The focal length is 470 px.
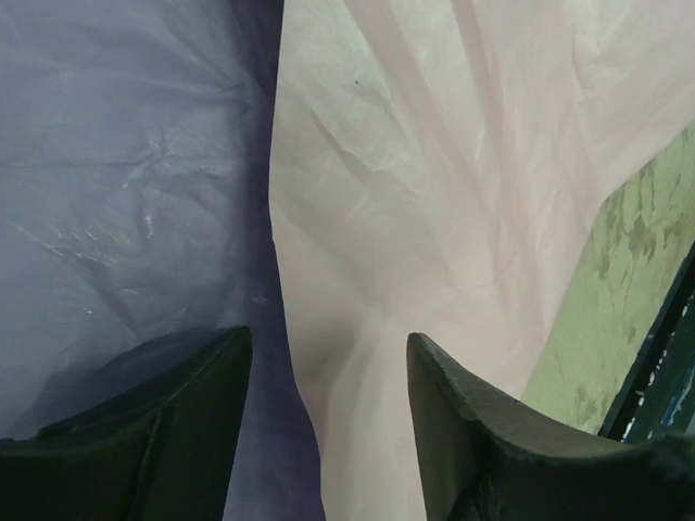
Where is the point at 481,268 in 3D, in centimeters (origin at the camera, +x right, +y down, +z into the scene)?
(5.7, 0.3, 19.9)

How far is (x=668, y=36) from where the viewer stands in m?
0.24

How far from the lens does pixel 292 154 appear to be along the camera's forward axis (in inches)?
5.33

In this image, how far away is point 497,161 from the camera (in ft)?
0.65

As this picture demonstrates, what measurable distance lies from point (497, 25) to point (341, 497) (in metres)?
0.20

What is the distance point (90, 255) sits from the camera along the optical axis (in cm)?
11.7

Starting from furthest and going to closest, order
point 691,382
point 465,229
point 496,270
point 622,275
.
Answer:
point 691,382, point 622,275, point 496,270, point 465,229

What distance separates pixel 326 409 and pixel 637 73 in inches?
9.10

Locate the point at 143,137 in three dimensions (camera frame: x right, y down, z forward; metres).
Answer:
(-0.052, -0.032, 0.120)

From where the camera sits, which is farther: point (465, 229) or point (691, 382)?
point (691, 382)

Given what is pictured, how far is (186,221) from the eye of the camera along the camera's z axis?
0.427ft

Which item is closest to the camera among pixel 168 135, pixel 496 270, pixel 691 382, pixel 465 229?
pixel 168 135

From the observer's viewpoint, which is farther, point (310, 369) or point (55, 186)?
point (310, 369)

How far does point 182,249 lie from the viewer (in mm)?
131

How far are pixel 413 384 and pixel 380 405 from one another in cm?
6.1

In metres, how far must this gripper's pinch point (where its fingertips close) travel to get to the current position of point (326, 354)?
0.02

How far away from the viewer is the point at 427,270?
0.18m

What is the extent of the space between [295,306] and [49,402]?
7.0 cm

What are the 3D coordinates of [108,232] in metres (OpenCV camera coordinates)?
(-0.061, -0.007, 0.119)

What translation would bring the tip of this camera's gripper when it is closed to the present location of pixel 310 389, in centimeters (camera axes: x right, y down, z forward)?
(-0.7, 1.8, 1.0)

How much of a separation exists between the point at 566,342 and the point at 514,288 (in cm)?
8.2

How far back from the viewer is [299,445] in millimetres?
169

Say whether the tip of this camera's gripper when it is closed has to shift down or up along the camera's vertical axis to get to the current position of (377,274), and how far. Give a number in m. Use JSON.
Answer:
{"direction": "up", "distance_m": 0.020}

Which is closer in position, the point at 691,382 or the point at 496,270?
the point at 496,270

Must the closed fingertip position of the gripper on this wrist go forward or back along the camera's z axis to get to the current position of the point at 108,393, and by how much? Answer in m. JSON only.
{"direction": "back", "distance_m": 0.025}

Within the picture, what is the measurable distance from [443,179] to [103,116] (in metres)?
0.11

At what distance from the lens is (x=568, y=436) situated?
6.9cm
